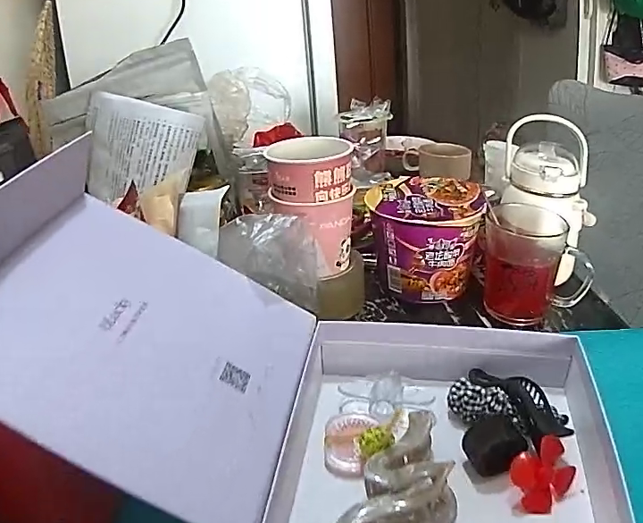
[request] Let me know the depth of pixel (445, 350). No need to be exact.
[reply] I'd say 436 mm.
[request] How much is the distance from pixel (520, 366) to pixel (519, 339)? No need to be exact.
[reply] Roughly 27 mm in a straight line.
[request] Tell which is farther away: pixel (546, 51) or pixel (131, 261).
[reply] That would be pixel (546, 51).
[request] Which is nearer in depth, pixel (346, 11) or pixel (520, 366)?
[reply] It's pixel (520, 366).
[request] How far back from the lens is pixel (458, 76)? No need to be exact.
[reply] Maybe 3208 mm.
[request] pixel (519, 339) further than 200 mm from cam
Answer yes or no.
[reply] Yes.
